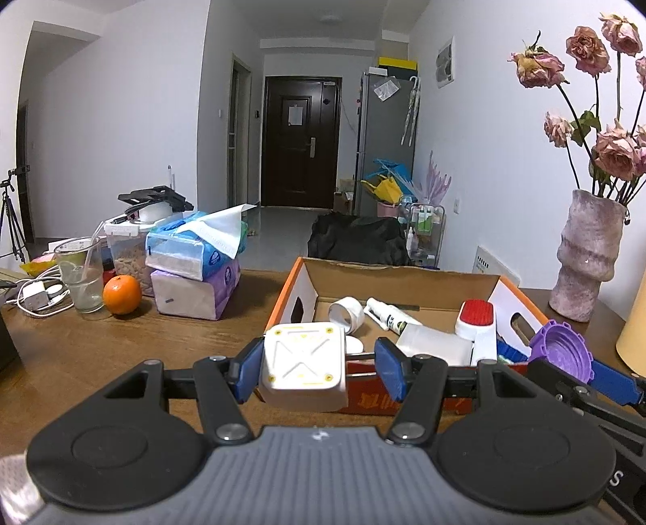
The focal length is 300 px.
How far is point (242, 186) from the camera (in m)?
3.758
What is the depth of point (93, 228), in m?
2.582
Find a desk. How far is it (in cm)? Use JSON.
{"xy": [121, 343], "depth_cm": 32.4}
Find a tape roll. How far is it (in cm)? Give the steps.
Location: (346, 312)
Edges: (333, 302), (362, 325)
Span in the image = √((362 − 333)² + (325 − 302)²) = 37 px
True span ≈ 4.6 cm
Depth = focal length × true span ÷ span in the image = 300 × 4.6 ÷ 37 = 37.3 cm
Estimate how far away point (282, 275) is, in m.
0.556
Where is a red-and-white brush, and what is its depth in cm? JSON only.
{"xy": [477, 323], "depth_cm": 34.0}
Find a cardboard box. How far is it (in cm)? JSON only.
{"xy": [404, 279], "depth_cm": 44.6}
